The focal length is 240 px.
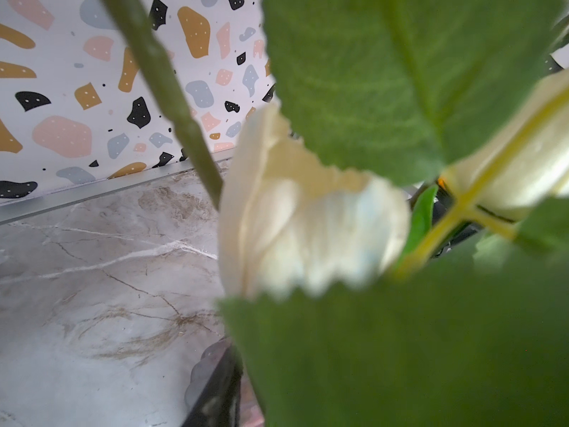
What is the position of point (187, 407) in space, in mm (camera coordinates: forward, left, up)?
(231, 98, -184)

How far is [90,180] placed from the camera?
0.345 m

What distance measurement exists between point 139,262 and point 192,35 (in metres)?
0.286

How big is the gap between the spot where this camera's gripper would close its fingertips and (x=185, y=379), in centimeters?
21.3

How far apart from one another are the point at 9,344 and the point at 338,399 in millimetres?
308

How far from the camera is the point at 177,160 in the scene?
0.445m

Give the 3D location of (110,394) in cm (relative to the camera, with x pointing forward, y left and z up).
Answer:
(21.4, 16.5, -15.9)

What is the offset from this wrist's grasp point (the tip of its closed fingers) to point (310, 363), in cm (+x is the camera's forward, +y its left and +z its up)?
(-2.9, -1.0, 1.5)

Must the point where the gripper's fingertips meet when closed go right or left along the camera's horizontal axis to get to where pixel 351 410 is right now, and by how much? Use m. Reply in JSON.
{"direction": "right", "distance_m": 0.019}

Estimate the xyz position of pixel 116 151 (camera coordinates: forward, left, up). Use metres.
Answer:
(0.347, 0.248, 0.085)

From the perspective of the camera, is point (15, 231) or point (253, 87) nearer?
point (15, 231)

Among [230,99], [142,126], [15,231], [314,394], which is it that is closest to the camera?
[314,394]

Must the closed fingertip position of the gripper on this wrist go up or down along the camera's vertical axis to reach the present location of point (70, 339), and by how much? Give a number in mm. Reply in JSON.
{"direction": "down", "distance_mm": 63}

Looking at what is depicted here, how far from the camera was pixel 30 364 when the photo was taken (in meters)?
0.203

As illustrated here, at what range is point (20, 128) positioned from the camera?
0.248 m

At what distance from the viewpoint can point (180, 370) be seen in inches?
9.70

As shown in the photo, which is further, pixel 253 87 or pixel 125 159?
pixel 253 87

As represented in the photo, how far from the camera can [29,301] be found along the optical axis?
22.8cm

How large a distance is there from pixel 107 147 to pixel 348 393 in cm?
40.3

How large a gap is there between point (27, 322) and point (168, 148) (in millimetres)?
285

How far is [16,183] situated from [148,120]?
0.556 feet

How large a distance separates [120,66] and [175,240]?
20.8 centimetres

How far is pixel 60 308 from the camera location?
0.235m

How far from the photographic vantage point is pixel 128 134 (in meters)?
0.344

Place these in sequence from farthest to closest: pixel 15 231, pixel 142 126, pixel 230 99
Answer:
pixel 230 99, pixel 142 126, pixel 15 231

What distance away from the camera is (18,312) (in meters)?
0.220
